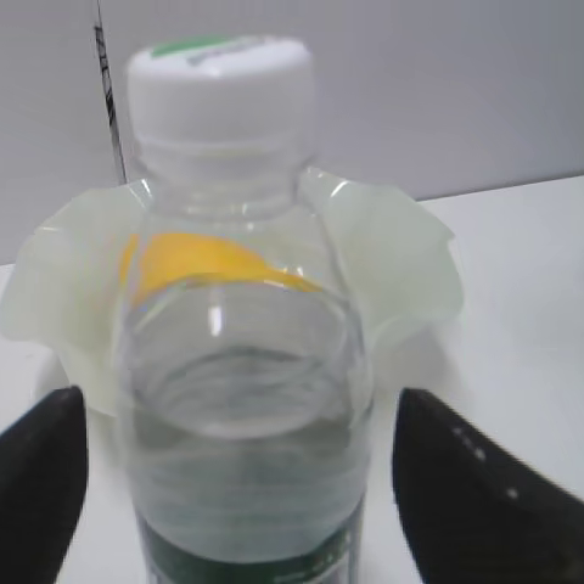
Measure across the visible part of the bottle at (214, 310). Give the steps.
Actual span ≈ 12.5 cm
Opposite edges: (121, 310), (355, 310)
Apparent span = 355 − 121 = 234 px
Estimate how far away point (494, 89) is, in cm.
42.3
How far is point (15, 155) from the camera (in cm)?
36.1
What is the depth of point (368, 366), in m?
0.286
